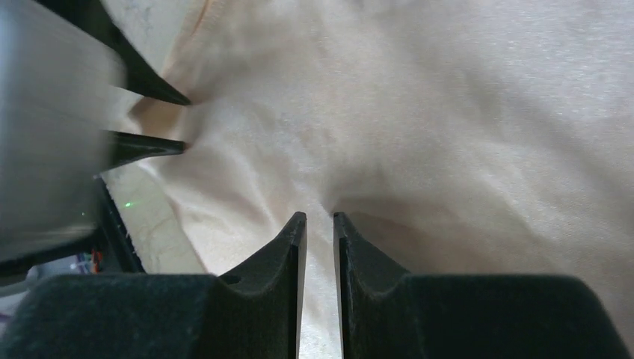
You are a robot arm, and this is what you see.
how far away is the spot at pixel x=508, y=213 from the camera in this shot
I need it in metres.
Approximately 0.113 metres.

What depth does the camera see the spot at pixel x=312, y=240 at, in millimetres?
About 169 millimetres.

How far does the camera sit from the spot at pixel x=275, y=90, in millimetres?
174 millimetres, roughly.

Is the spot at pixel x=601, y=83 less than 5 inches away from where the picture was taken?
yes

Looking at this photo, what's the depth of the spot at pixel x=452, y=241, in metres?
It's 0.127 metres away.

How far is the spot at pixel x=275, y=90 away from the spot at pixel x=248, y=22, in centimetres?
About 4.2 centimetres.

